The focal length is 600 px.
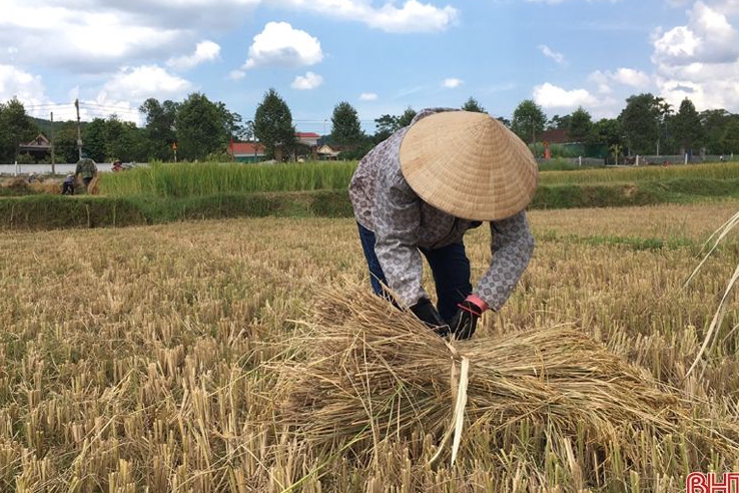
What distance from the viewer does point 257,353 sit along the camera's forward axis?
275 cm

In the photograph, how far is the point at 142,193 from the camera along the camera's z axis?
12.6m

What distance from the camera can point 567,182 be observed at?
19.1 m

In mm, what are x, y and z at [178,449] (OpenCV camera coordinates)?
(-571, 607, 1778)

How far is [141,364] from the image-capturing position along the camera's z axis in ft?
8.60

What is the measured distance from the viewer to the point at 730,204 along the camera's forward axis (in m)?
14.6

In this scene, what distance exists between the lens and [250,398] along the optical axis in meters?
2.06

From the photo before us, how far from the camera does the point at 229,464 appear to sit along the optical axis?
5.32 feet

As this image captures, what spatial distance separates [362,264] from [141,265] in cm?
212

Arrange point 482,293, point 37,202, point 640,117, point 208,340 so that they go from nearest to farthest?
point 482,293, point 208,340, point 37,202, point 640,117

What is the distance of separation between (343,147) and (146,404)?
5453 cm

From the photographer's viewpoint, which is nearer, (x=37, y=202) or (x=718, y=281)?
(x=718, y=281)

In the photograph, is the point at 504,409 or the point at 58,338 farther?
the point at 58,338

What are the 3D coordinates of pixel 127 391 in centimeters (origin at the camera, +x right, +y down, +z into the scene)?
(-93, 56, 229)

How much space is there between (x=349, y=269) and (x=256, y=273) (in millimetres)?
812

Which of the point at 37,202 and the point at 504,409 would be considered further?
the point at 37,202

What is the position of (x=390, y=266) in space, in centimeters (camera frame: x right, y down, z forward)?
(7, 7, 212)

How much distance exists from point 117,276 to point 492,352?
13.5 ft

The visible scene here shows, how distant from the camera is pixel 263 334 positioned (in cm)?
305

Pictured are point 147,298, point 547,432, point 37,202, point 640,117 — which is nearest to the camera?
point 547,432

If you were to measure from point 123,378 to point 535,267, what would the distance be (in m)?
3.74

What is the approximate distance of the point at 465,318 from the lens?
2.13m

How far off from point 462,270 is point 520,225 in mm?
572
